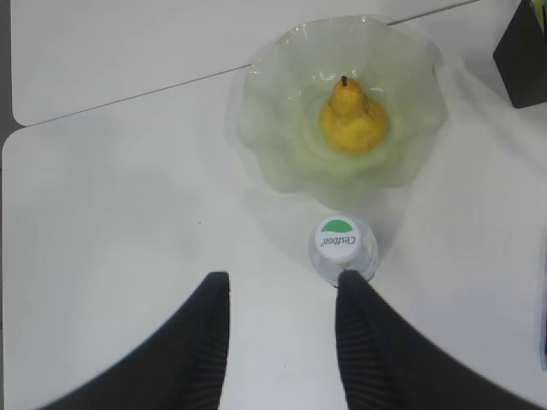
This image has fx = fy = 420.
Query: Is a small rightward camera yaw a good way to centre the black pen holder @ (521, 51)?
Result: yes
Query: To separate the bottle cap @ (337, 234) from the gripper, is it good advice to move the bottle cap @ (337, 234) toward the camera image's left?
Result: no
